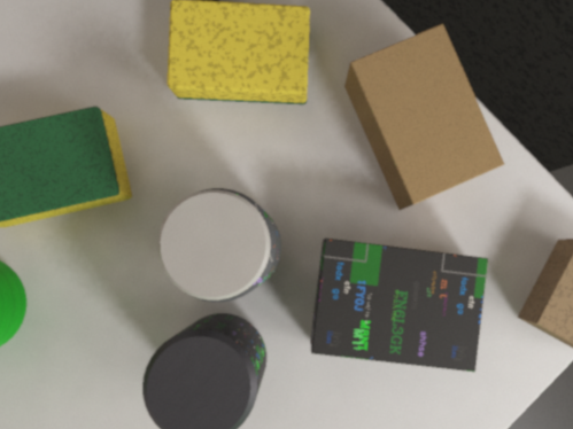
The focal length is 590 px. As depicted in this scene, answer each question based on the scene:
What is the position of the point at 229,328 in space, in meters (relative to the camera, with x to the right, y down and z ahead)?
(-0.039, 0.080, 0.416)

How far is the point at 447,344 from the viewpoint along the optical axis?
427 millimetres

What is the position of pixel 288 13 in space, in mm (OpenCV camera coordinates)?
(3, -159, 472)

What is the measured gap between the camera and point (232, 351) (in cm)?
38.4

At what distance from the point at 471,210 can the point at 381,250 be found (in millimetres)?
111

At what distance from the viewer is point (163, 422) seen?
0.383m

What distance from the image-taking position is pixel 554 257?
1.569 ft

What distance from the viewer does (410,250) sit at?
43.2 cm

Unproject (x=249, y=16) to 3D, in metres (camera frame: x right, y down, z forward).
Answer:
(-0.028, -0.155, 0.473)

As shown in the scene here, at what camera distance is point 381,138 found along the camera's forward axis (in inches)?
17.39

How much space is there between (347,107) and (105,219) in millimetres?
222

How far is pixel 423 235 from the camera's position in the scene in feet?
1.622

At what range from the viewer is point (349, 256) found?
43.4cm

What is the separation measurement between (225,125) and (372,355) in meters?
0.225

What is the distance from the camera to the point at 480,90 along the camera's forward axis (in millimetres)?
1155
